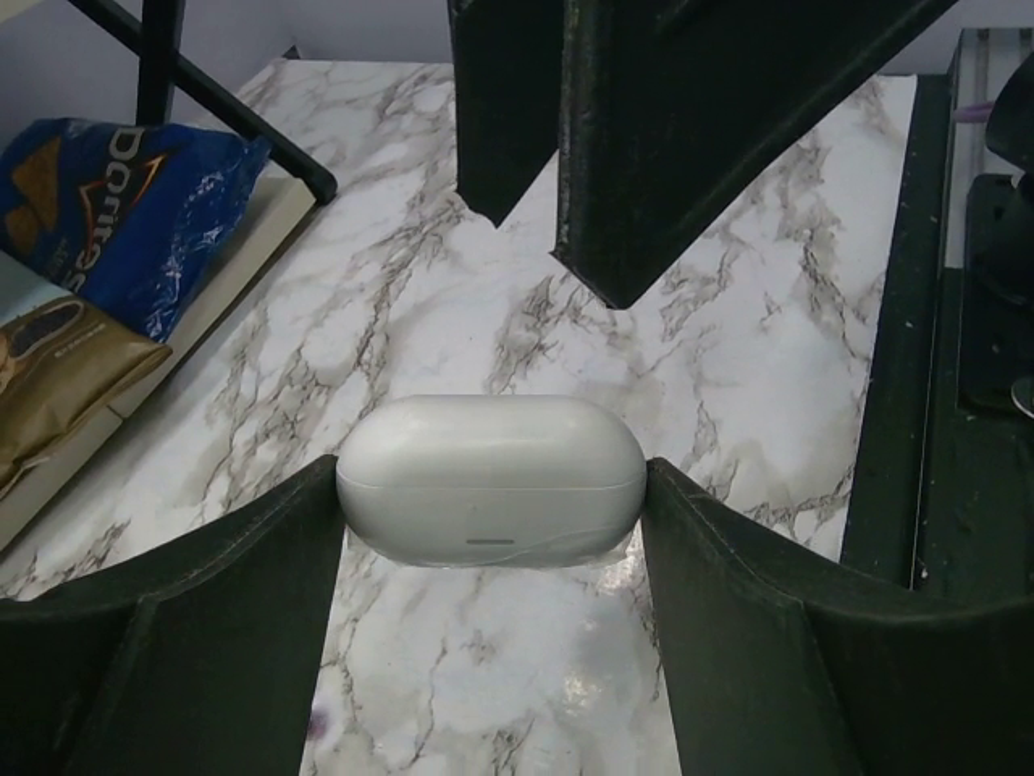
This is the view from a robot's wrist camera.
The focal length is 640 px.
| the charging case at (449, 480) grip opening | 35 mm |
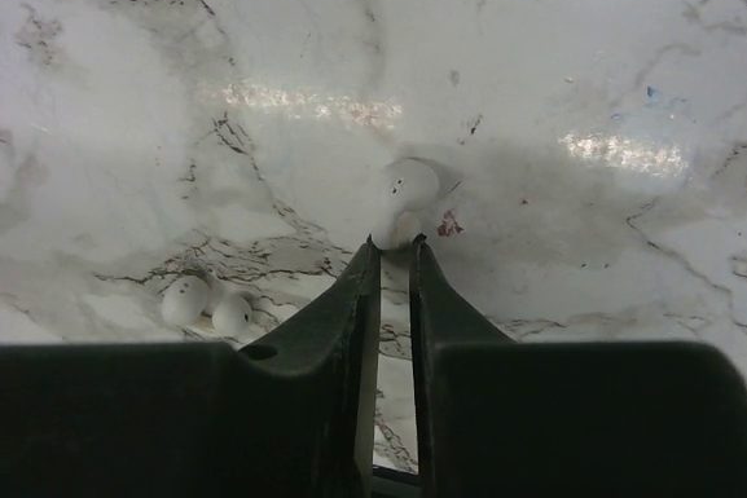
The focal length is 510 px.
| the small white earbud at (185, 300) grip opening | 13 mm |
